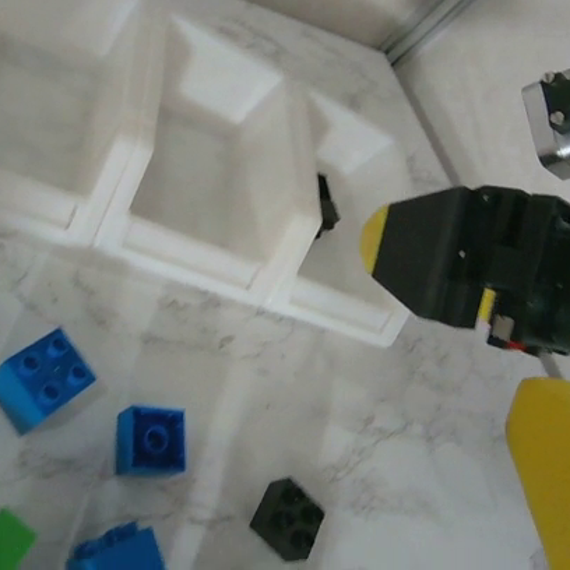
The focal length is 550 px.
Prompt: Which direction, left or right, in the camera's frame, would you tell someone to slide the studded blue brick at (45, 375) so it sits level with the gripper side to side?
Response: right

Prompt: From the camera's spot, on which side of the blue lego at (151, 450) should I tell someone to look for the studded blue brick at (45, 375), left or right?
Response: left

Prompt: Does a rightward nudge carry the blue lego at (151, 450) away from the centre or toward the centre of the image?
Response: toward the centre

